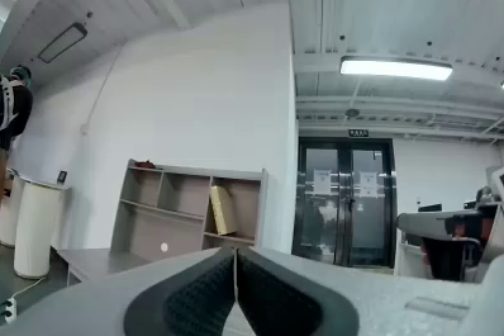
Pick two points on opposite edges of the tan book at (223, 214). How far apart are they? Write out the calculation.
Actual size ≈ 22.4 cm
Opposite edges: (218, 186), (228, 234)
Size in the image = √((228 − 218)² + (234 − 186)²) = 49 px
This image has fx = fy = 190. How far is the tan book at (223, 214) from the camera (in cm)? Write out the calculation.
Distance = focal length × actual size ÷ size in the image = 190 × 22.4 ÷ 49 = 86.9 cm
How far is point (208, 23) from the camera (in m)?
1.601
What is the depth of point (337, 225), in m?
3.081
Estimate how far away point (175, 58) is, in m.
1.559
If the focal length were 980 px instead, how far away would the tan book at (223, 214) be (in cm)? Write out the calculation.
Distance = focal length × actual size ÷ size in the image = 980 × 22.4 ÷ 49 = 448.0 cm
